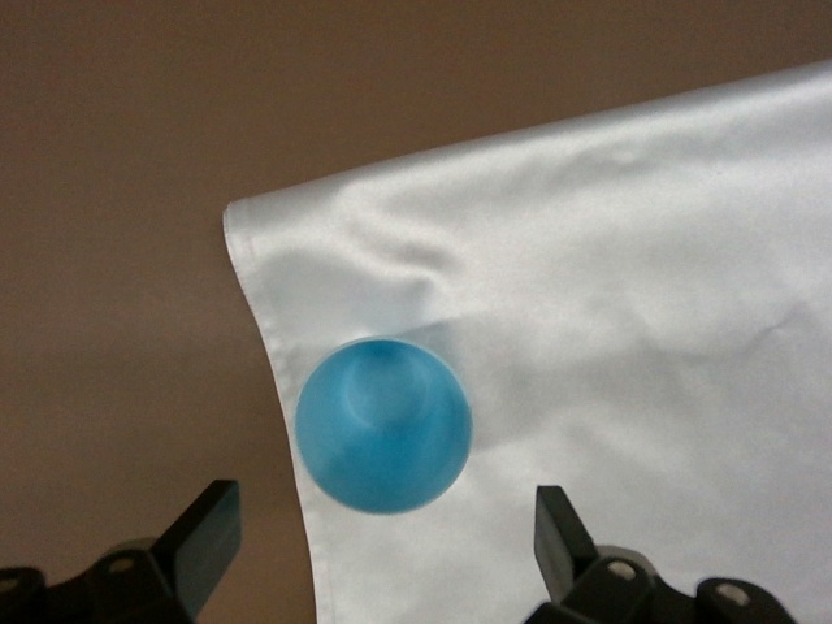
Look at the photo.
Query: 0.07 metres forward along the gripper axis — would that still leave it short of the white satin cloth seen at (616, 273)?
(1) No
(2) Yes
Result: (2)
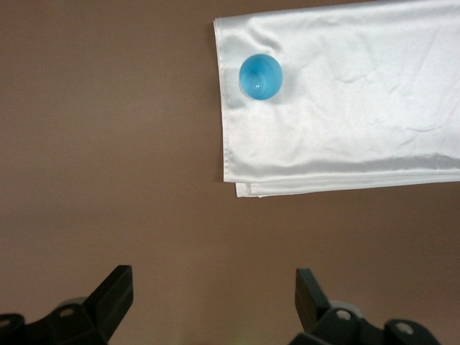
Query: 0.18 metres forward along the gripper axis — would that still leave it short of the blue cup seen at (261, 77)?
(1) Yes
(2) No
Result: (1)
